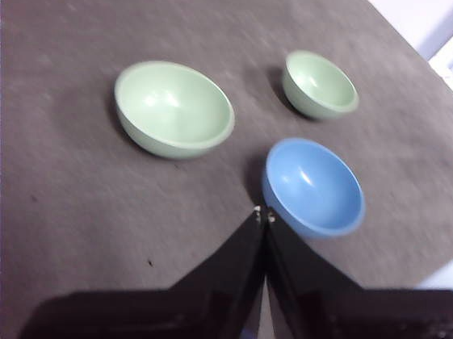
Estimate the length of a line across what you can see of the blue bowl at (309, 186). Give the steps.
Real size ~ 13.6 cm
Edges: (270, 150), (354, 229)
Apparent size = sqrt((354 - 270)**2 + (229 - 150)**2) = 115 px
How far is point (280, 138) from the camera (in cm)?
56.6
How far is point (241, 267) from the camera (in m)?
0.088
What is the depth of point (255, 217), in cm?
12.0
